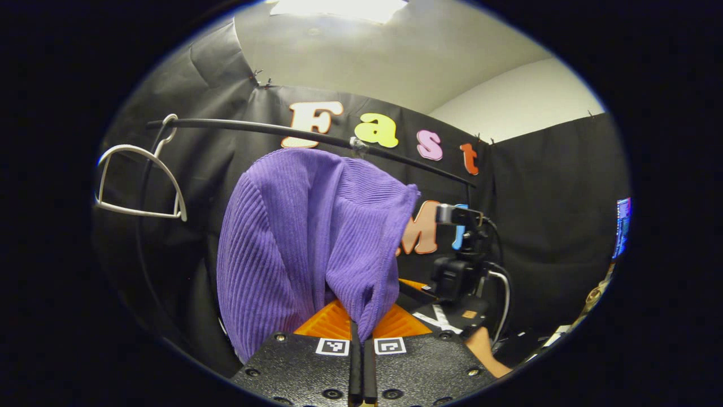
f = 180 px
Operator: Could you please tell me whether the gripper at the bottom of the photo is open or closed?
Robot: The gripper looks closed, with its fingers together on the fabric.
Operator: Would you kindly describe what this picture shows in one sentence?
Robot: A gripper holds a piece of ribbed purple fabric in front of a black backdrop with colourful letters, with a dark rail and a white hanger nearby.
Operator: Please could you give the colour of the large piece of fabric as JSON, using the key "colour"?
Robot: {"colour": "purple"}
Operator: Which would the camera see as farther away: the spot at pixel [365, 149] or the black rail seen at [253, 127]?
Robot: spot at pixel [365, 149]
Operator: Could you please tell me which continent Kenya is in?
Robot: Africa
